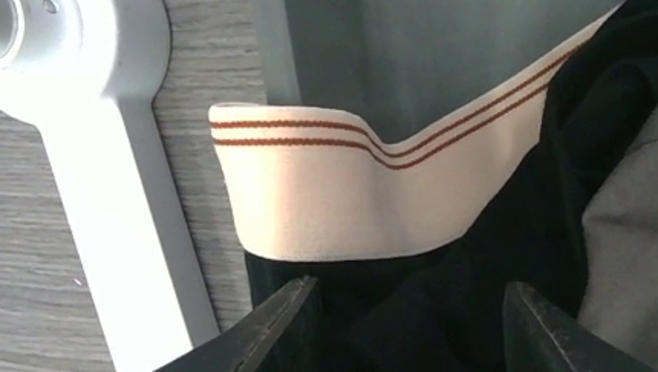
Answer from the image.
> Depth order question: does point (32, 212) come after point (467, 173) going away from the camera?
[A] Yes
[B] No
A
> Depth order question: does point (164, 251) come after point (491, 369) going away from the camera?
[A] No
[B] Yes
B
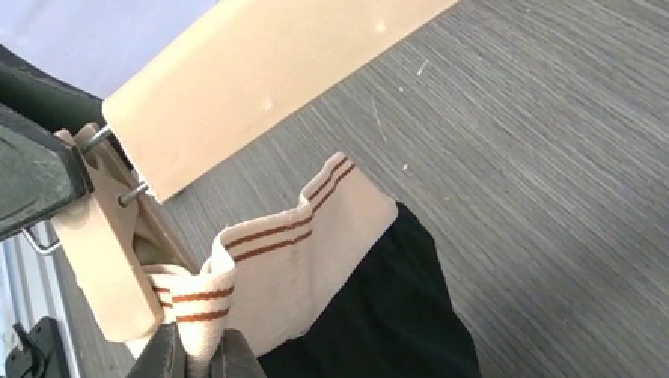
> Depth order question: does point (430, 124) come after point (134, 67) going away from the camera?
[A] No
[B] Yes
A
> Depth order question: does point (204, 142) come after point (505, 225) going away from the camera?
[A] Yes
[B] No
B
